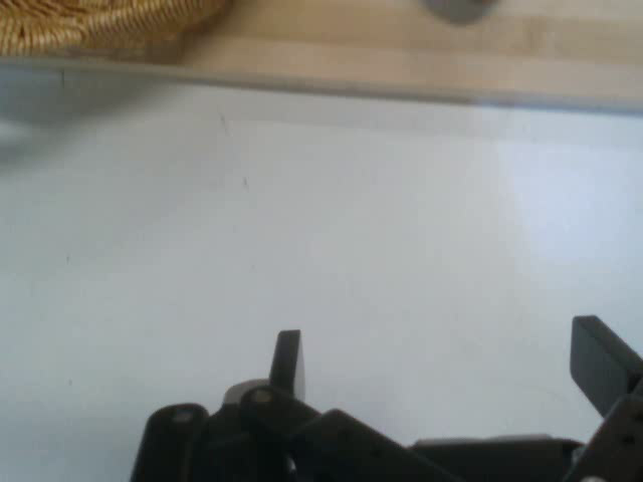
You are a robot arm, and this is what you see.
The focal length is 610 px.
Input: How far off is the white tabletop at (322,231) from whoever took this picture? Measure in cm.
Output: 34.0 cm or so.
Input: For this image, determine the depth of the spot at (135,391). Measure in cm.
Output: Roughly 33.1 cm from the viewpoint.
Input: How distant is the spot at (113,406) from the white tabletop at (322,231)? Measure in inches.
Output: 5.8 in
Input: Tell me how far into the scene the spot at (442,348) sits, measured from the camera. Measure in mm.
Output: Its depth is about 331 mm.
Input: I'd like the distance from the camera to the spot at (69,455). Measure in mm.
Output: It's 327 mm away.
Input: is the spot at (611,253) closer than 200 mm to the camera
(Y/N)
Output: N
